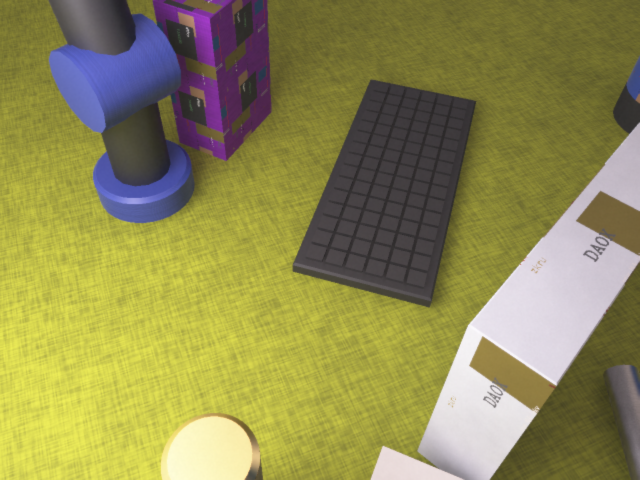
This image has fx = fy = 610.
nearer the camera, the spot at (x=148, y=210) or the spot at (x=438, y=430) ... spot at (x=438, y=430)
the spot at (x=423, y=407) camera distance (centimeters) ... 49.1
lens-to-spot at (x=417, y=286) distance (centimeters) ... 54.8
